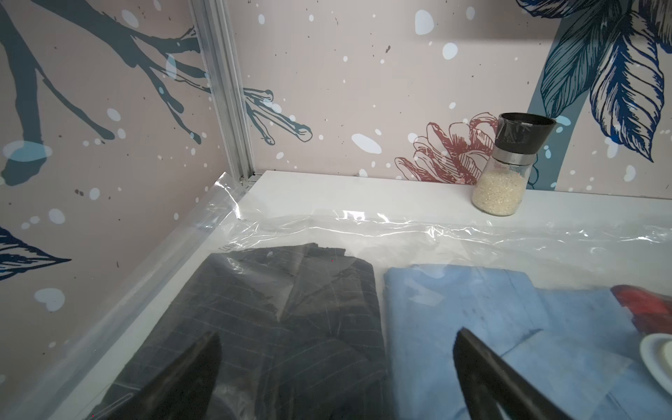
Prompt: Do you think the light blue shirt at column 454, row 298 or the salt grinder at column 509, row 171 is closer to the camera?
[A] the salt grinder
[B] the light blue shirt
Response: B

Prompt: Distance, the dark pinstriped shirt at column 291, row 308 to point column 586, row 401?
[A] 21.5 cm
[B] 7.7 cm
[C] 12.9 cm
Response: A

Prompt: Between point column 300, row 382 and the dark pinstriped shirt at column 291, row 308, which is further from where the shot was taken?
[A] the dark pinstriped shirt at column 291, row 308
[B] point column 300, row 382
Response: A

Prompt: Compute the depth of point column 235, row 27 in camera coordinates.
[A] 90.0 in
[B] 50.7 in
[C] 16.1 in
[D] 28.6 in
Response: C

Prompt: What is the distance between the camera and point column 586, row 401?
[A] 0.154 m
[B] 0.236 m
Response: A

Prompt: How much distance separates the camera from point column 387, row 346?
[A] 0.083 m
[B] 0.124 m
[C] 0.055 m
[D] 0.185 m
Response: D

